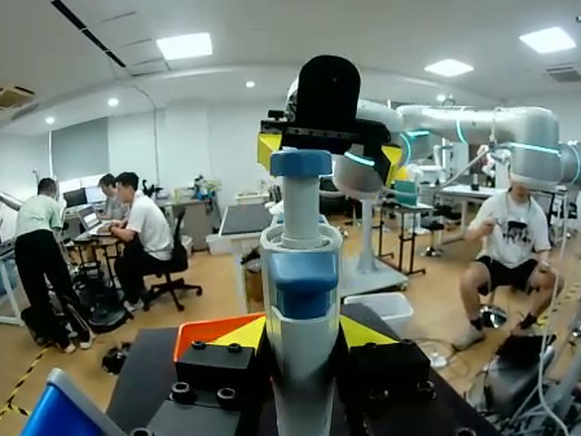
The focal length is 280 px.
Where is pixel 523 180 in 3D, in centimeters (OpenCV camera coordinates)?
(49.6, -8.0, 42.7)

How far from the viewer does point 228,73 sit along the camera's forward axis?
11.298 ft

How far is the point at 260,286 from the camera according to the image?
2376 mm

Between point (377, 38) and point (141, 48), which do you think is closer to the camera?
point (141, 48)

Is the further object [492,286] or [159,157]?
[159,157]

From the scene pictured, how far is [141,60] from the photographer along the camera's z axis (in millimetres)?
2555

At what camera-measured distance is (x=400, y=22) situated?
7.131 feet

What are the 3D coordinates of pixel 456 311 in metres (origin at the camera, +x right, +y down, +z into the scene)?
(1.332, 0.760, 1.841)

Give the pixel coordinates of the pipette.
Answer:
[300,280]

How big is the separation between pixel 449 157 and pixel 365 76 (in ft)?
7.47

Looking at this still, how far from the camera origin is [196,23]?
6.719 ft

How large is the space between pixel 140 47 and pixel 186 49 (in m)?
0.55

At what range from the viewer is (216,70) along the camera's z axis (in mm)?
3252

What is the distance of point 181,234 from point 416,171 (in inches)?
145.54

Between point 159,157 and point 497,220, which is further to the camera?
point 159,157

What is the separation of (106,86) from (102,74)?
1.083ft

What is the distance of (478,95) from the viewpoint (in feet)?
14.70

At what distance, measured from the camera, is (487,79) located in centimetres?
349.2
